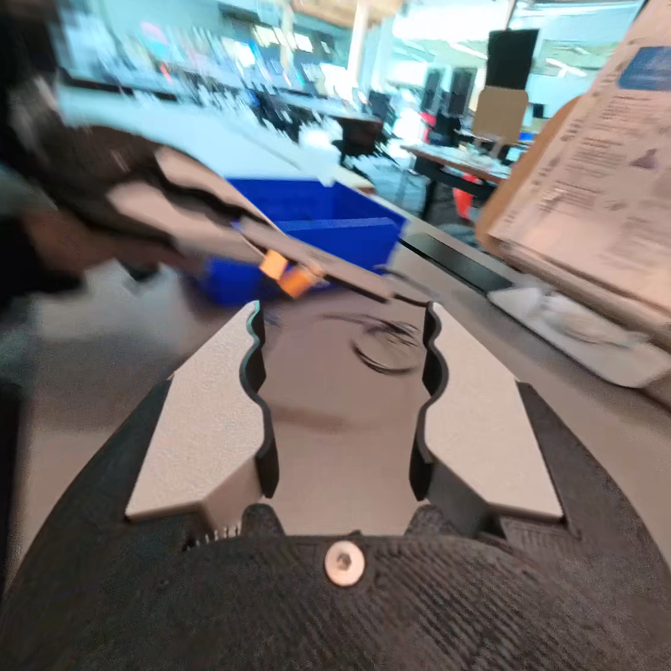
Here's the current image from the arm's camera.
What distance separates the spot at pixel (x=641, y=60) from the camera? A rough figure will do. ~39 centimetres.
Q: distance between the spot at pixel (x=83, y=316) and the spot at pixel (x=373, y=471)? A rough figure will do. ~34 centimetres.
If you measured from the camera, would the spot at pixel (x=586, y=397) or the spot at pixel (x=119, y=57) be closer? The spot at pixel (x=586, y=397).
